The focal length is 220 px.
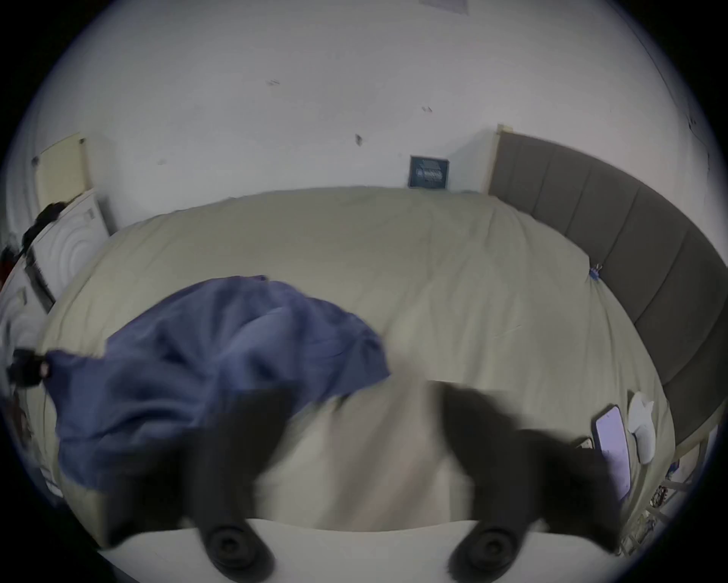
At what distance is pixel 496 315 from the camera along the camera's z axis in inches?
10.40

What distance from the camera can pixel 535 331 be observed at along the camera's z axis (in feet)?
0.787

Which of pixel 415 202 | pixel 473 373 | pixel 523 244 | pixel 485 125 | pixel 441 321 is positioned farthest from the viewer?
pixel 485 125

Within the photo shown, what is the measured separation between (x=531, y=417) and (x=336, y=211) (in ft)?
1.852

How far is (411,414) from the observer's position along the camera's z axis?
0.588 ft

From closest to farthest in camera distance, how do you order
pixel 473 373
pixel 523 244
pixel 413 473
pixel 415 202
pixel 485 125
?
pixel 413 473
pixel 473 373
pixel 523 244
pixel 415 202
pixel 485 125

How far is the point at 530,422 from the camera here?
0.156m

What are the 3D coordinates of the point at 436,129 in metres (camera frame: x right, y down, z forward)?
(0.295, -0.663, 0.690)

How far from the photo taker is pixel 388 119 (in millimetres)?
664

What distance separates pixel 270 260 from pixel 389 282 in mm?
214

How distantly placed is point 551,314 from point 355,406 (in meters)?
0.327

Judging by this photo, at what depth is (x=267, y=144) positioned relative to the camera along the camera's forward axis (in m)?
0.680

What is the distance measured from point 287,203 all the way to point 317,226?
0.230 m

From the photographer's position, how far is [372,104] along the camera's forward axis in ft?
2.034

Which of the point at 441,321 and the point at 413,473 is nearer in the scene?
the point at 413,473

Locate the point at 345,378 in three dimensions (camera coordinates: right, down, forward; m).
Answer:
(-0.017, 0.082, 0.192)

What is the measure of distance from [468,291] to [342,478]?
28.8cm

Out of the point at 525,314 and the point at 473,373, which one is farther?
the point at 525,314

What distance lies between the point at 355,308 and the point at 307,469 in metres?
0.193

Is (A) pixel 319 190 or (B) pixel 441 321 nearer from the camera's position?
(B) pixel 441 321

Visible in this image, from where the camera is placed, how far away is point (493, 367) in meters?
0.209

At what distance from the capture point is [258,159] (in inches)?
28.18

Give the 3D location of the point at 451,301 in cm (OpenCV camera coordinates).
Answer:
(12.2, 1.4, 28.5)
